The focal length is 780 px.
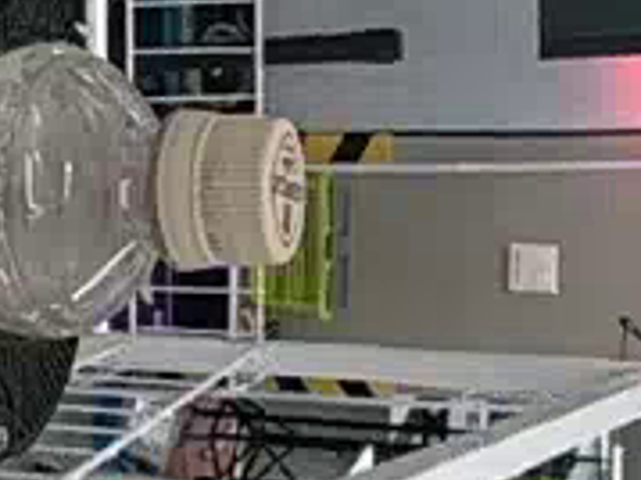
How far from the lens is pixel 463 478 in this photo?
0.853ft

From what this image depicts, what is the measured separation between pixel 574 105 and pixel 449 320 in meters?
0.654

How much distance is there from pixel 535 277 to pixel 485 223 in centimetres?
18.8

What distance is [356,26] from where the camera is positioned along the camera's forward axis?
2.172 meters

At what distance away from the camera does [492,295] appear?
6.673 ft

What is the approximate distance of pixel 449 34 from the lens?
2087 mm

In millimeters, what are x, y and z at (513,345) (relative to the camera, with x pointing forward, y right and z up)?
(2024, 503, -272)

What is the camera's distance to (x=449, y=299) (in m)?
2.071

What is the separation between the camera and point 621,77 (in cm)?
195.6

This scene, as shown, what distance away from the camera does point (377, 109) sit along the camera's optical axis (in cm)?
214.2

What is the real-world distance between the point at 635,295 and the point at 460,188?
0.516 meters

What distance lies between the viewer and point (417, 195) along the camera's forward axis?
2.086 m

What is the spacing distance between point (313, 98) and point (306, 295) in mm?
652

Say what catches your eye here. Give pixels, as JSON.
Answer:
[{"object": "clear bottle", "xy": [62, 191]}]

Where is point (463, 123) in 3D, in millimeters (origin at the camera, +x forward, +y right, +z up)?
(2073, 387, 316)
